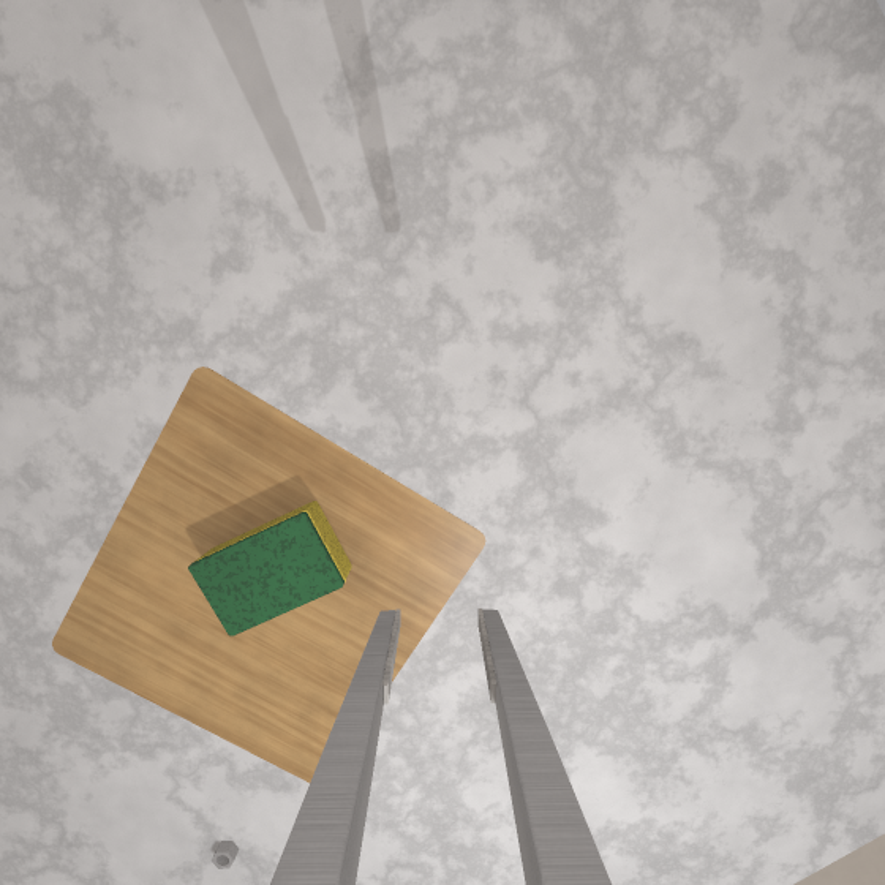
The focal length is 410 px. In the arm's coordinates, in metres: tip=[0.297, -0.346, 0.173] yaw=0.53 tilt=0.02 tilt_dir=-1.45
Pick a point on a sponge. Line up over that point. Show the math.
Sponge: pixel (272, 569)
Spot straight below the gripper: (440, 480)
Offset right in the image ~ -0.131 m
Offset up in the image ~ -0.063 m
Image right, in the arm's axes = (cos(yaw), sin(yaw)) = (cos(0.53), sin(0.53)) = (0.863, 0.506)
Image up, in the arm's axes = (-sin(yaw), cos(yaw)) = (-0.506, 0.863)
Move = offset right * image right + offset up * image up = -0.131 * (0.863, 0.506) + (-0.063) * (-0.506, 0.863) = (-0.081, -0.121) m
New position = tip + move = (0.297, -0.346) + (-0.081, -0.121) = (0.216, -0.467) m
Length of the move = sqrt((-0.081)**2 + (-0.121)**2) = 0.146 m
Lined up before the move (within 0.02 m)? 0.146 >= 0.02, so no
